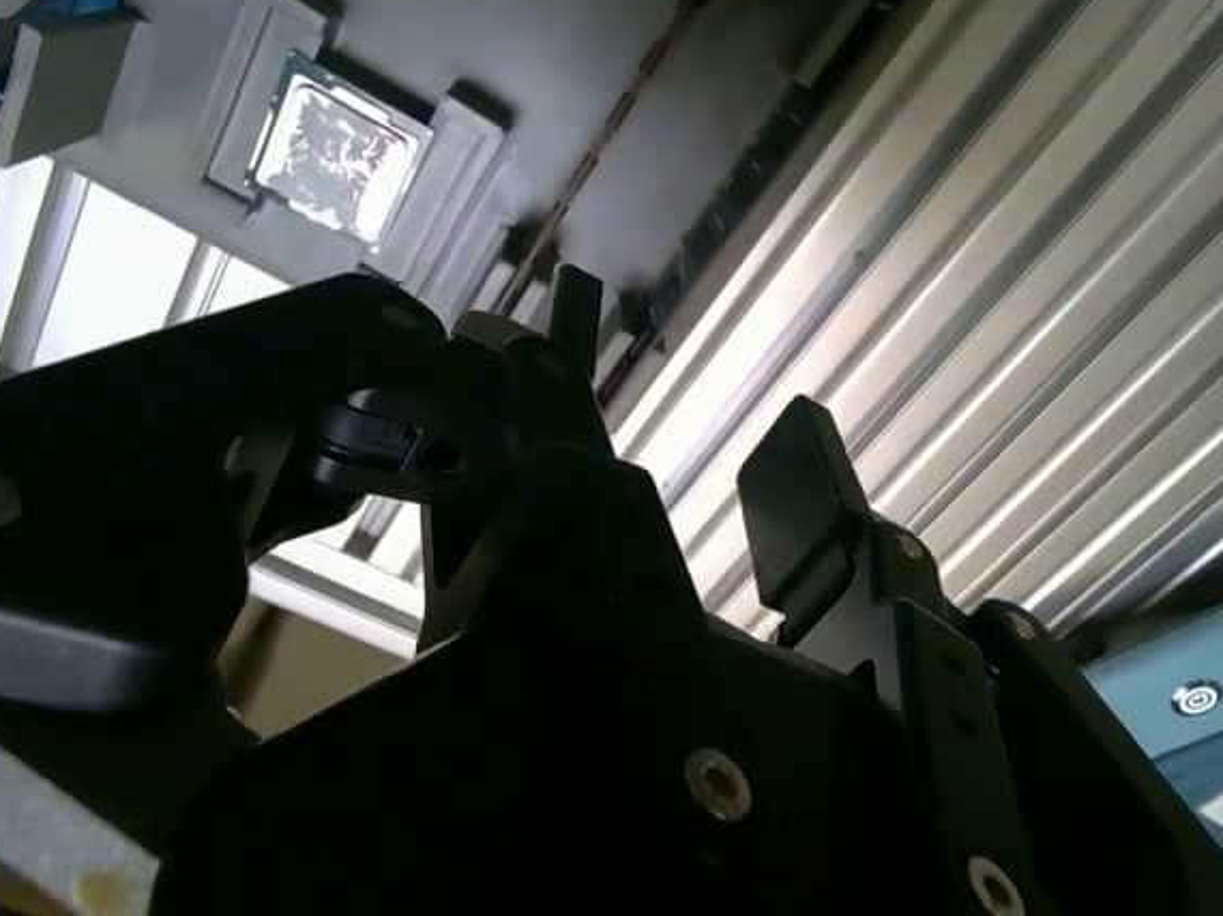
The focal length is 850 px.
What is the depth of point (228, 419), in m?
0.080
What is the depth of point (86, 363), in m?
0.077
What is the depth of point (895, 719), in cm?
8.3
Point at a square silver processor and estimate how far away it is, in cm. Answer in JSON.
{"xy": [340, 155], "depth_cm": 20.9}
